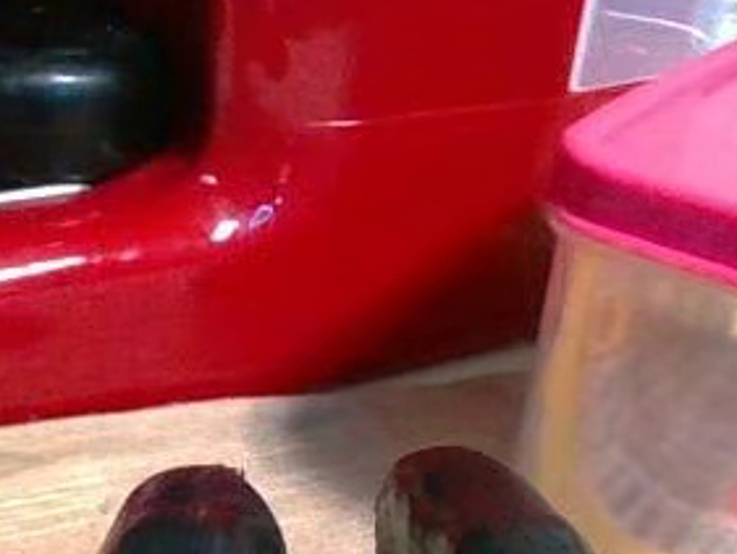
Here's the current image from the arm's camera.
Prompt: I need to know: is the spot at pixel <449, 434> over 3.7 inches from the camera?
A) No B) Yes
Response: B

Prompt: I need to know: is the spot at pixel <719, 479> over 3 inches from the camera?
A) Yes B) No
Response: A

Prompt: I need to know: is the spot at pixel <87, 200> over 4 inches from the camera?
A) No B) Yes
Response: B

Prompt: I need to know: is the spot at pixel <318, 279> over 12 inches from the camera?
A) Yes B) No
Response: B

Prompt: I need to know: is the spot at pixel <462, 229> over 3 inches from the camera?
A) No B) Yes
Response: B

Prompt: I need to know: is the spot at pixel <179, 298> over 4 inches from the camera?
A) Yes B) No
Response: A

